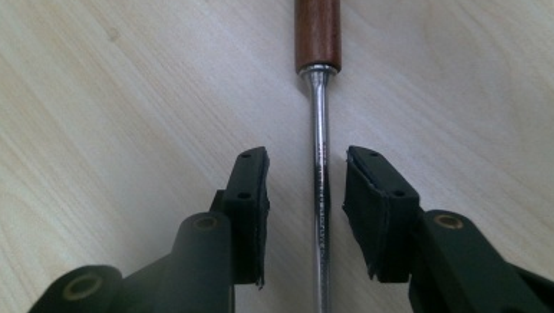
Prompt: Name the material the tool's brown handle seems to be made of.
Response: Wood

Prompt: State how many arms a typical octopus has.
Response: Eight arms

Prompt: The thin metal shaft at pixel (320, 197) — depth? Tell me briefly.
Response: Depth: 11.3 centimetres.

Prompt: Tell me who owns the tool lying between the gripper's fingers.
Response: The photo can't show who owns the tool.

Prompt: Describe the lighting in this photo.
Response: Soft and fairly dim

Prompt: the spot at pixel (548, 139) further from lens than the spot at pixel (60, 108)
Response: no

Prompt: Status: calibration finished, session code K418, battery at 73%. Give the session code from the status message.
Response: K418

